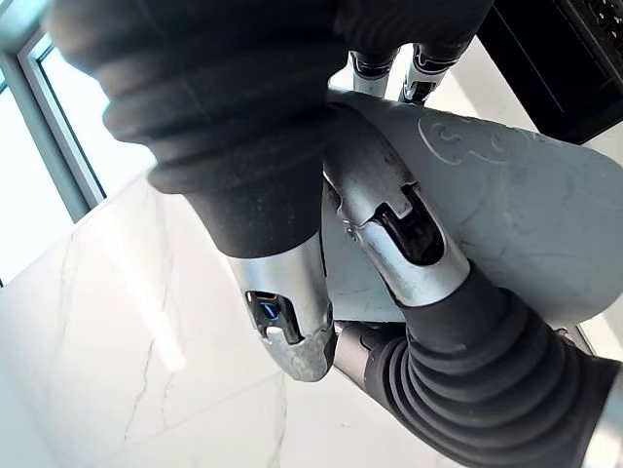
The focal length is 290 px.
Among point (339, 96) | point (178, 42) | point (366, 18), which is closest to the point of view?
point (178, 42)

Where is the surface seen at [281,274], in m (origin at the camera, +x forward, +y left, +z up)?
(0.067, 0.005, -0.007)

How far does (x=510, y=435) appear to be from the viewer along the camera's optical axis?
81 mm

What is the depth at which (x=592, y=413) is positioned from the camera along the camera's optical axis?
3.05 inches

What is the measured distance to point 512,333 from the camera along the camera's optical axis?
0.258 feet

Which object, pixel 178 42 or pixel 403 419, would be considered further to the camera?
pixel 403 419

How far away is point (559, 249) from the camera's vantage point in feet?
0.343

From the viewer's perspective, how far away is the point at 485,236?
0.332 ft

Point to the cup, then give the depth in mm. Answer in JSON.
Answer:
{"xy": [505, 214], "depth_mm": 102}

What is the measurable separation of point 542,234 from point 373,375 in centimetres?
8.4

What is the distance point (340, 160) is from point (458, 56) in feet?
0.193

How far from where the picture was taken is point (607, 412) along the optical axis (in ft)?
0.250

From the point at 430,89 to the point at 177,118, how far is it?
0.381 feet

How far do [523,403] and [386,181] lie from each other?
0.230ft

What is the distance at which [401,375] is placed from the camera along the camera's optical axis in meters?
0.105

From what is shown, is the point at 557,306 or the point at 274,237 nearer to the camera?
the point at 274,237

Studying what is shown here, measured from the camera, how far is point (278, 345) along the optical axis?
7.5cm

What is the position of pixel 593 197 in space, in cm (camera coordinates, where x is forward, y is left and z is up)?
(10.8, -10.6, 1.7)
